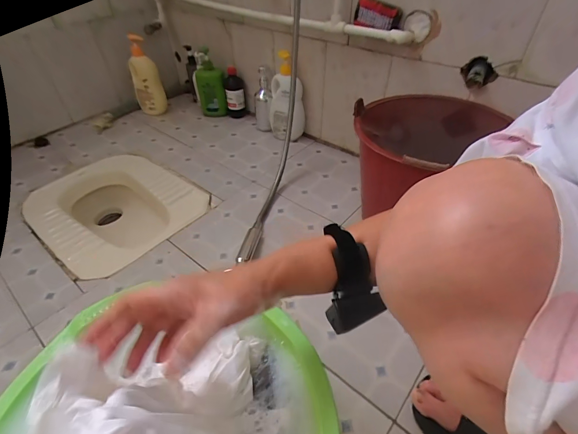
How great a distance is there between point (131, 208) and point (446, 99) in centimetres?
101.4

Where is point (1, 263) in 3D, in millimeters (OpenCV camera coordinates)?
(-662, 106, 739)

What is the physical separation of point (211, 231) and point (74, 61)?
2.733 feet

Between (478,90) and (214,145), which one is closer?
(478,90)

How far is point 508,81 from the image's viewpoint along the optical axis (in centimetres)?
66.6

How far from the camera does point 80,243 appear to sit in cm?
76.7

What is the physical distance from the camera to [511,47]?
26.07 inches

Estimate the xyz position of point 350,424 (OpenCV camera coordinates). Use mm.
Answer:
(92, 312, 482)

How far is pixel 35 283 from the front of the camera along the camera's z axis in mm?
676

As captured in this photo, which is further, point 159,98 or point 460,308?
point 159,98

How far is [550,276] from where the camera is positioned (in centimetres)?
16.3

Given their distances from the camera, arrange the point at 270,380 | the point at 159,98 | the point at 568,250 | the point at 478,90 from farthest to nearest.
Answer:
1. the point at 159,98
2. the point at 478,90
3. the point at 270,380
4. the point at 568,250

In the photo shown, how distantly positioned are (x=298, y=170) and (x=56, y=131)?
92.0 centimetres

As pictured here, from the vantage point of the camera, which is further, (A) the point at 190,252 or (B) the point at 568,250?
(A) the point at 190,252

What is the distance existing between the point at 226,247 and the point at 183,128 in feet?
1.98

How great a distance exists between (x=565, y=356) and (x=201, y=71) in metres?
1.19

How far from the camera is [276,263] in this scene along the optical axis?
0.32 m

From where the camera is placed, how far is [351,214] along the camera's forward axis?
0.83 meters

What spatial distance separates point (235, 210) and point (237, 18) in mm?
583

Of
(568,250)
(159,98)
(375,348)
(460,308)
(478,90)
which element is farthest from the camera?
(159,98)

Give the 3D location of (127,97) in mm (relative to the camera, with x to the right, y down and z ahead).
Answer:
(-649, -477, 1285)

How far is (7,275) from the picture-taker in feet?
2.34

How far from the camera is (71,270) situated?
73.4 cm
